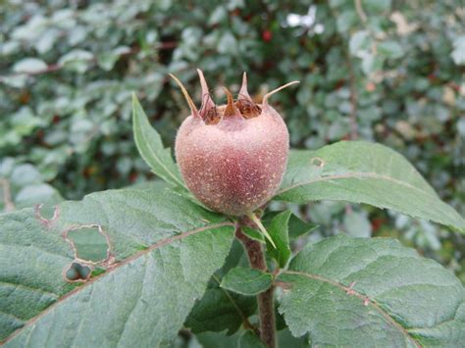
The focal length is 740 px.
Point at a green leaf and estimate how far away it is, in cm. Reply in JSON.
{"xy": [153, 147], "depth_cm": 24.3}
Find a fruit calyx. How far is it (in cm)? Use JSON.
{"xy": [232, 104], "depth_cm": 19.3}
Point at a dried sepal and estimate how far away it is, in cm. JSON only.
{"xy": [207, 103], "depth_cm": 20.6}
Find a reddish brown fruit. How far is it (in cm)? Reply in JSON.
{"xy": [232, 151], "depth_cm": 19.4}
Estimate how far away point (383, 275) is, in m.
0.20
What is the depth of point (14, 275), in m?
0.18
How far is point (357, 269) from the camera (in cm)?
19.8
